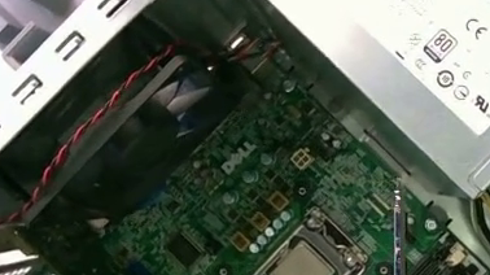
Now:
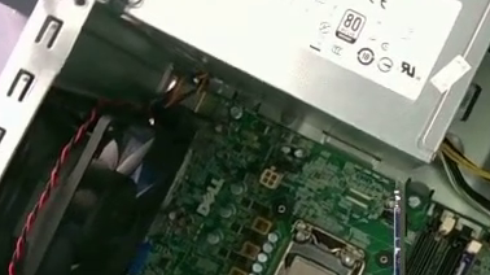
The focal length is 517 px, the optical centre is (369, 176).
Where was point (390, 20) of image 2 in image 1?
[480, 52]
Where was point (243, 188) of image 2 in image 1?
[272, 160]
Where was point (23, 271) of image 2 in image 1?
[56, 178]
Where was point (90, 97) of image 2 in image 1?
[165, 32]
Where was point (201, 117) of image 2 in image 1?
[254, 80]
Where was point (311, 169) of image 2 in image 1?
[343, 162]
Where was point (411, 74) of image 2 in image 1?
[483, 110]
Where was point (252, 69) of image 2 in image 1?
[333, 56]
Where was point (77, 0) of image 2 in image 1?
out of view
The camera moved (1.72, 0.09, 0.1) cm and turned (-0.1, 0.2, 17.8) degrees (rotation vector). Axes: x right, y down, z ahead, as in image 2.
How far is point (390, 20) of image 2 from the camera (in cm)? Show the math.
In image 1: (480, 52)
Lens distortion: small
Without the rotation = (480, 52) rotated by (0.1, -0.2, -17.8) degrees = (435, 23)
Disparity in x = 435 - 390 = 45 px
Pixels from centre = 435 - 369 = 66 px
Depth = (focal length * move right - pixels from centre * move ahead) / disparity = (517 * 1.72 - 66 * 0.1) / 45 = (889.24 - 6.6) / 45 = 882.64 / 45 = 19.6 cm
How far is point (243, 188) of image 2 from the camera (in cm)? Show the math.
In image 1: (272, 160)
Lens distortion: small
Without the rotation = (272, 160) rotated by (0.1, -0.2, -17.8) degrees = (270, 190)
Disparity in x = 270 - 243 = 27 px
Pixels from centre = 270 - 369 = -99 px
Depth = (focal length * move right - pixels from centre * move ahead) / disparity = (517 * 1.72 - (-99) * 0.1) / 27 = (889.24 - (-9.9)) / 27 = 899.14 / 27 = 33.3 cm
